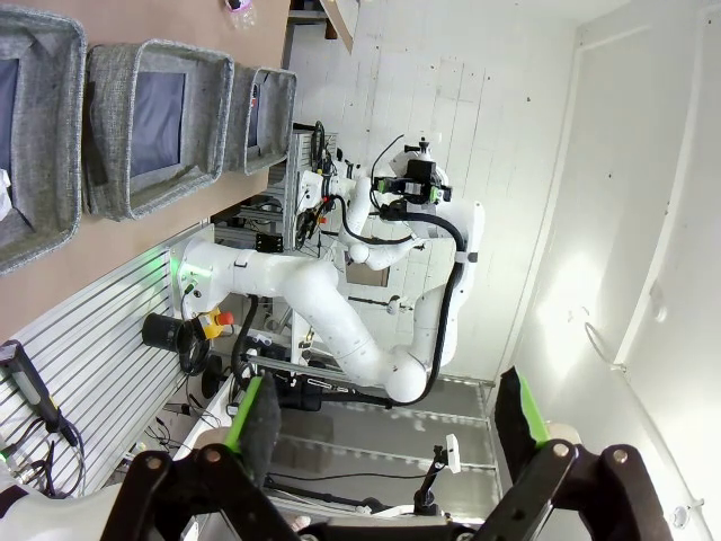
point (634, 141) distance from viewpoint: 2180 millimeters.
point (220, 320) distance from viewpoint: 1109 millimeters.
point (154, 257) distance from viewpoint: 856 millimeters.
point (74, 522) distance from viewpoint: 285 millimeters.
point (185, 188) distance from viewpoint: 567 millimeters.
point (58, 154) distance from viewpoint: 315 millimeters.
